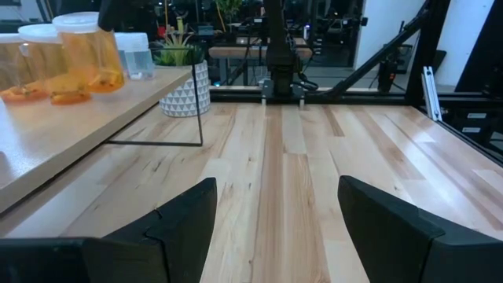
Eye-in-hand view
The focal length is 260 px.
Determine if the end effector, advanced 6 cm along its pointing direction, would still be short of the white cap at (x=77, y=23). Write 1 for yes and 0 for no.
1
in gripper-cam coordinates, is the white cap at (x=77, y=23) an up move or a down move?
up
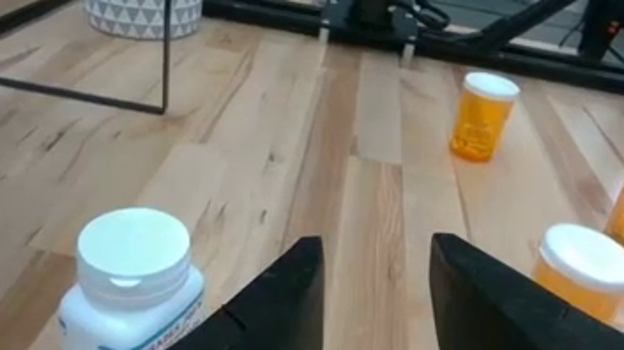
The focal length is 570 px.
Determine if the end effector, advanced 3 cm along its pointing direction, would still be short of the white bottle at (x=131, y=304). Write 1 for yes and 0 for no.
1
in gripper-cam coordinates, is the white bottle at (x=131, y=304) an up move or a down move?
down
